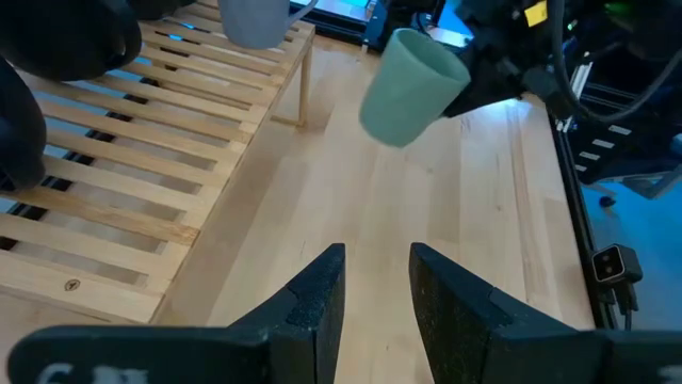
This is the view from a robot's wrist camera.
<question>Would a sideways shift to the camera's left take the gripper toward or away from the black mug at (x=22, y=122)?</question>
<answer>Toward</answer>
<question>Suppose the handle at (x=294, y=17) is dragged straight away from the black mug at (x=22, y=122). Which way does it move in the camera's view, right or left?</question>
<answer>Right</answer>
<question>Which way would a fan aimed from the handle at the green mug at (x=422, y=78) push the air, right or left as seen by the camera?</question>
<answer>Right</answer>
<question>Relative to the green mug at (x=422, y=78), which way, left or right in the camera view, is the gripper's sideways misalignment?</question>
<answer>Left</answer>
<question>In a depth map where nearer surfaces are rendered brighter, which of the black mug at (x=22, y=122) or the handle would appear brighter?</question>
<answer>The black mug</answer>
